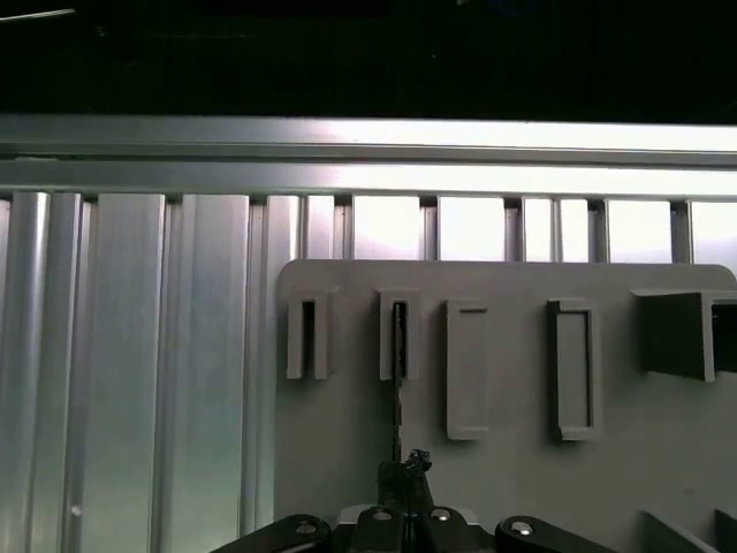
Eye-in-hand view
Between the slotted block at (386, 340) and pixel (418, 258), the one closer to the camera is the slotted block at (386, 340).
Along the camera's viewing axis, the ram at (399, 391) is 18.1 cm out.
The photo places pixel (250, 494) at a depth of 20.3 cm.
